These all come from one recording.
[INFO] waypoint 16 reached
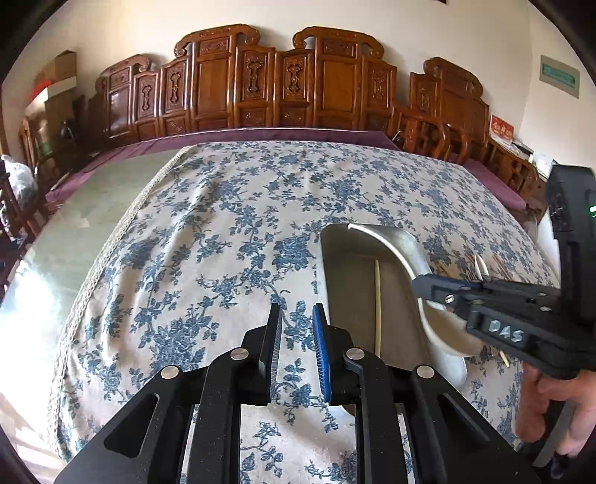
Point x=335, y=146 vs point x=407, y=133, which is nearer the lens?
point x=335, y=146
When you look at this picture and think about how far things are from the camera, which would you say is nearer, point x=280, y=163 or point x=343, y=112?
point x=280, y=163
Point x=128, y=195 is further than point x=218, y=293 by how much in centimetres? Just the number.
15.4
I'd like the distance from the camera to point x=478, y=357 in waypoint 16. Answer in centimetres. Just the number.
19.5
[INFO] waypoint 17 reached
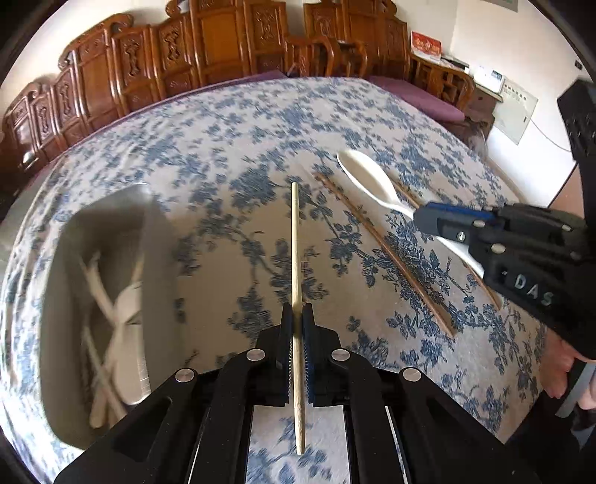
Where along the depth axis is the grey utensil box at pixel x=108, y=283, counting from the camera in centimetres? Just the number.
16.4
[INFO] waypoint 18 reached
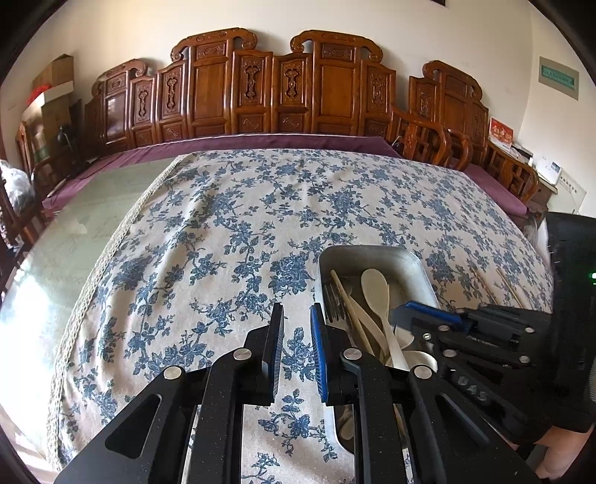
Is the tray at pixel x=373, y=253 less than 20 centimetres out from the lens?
nope
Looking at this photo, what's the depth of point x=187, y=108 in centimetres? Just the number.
101.5
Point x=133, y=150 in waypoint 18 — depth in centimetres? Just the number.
104.8
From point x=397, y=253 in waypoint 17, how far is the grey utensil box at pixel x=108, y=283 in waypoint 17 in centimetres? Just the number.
27.3
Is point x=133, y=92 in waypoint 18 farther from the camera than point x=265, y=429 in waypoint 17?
yep
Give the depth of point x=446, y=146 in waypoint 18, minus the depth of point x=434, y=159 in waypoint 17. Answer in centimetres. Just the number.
37.8
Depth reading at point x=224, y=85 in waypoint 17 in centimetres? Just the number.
82.4
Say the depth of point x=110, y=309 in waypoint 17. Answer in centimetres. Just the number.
13.1
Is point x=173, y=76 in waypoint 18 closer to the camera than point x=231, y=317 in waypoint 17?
nope
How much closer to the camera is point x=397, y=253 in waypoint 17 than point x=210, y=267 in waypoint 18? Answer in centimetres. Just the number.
10.2
